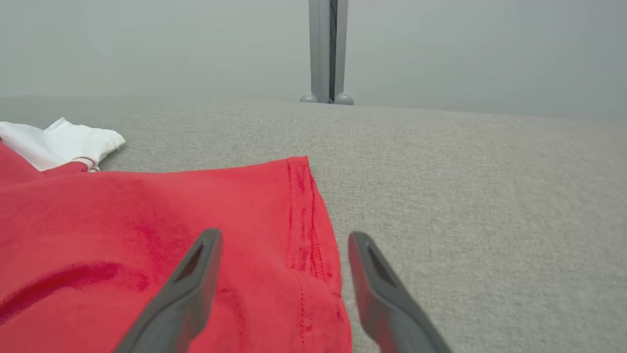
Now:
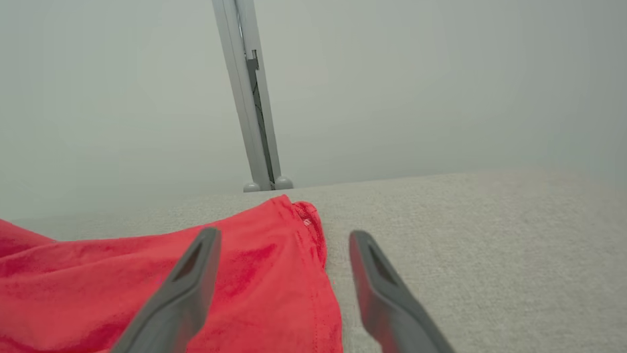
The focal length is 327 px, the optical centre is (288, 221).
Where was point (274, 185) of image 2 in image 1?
[333, 101]
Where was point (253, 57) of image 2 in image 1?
out of view
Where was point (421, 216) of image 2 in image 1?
[508, 159]
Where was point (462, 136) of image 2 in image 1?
[563, 79]
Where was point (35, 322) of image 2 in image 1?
[89, 196]
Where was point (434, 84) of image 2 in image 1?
[551, 7]
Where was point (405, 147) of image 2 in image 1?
[493, 80]
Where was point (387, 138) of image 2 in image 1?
[474, 66]
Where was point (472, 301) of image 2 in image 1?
[553, 262]
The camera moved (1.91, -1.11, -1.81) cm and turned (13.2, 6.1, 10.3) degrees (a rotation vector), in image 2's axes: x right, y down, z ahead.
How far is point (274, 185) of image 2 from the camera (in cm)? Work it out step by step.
In image 1: (333, 101)
Lens distortion: small
With the camera's turn undone = (333, 101) rotated by (-13.2, -6.1, -10.3) degrees = (282, 179)
Shift in x = 282 − 274 = 8 px, too small to triangulate
Estimated depth ≈ 72.1 cm
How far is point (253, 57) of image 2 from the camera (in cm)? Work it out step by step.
In image 1: out of view, so can't triangulate
Estimated depth ≈ 58.7 cm
